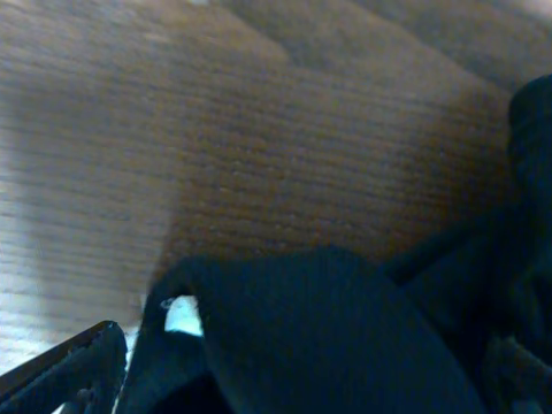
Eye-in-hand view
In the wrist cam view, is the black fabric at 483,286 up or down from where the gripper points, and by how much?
0.002 m up
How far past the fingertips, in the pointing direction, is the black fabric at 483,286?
0.019 m
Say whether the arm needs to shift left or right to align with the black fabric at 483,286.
right
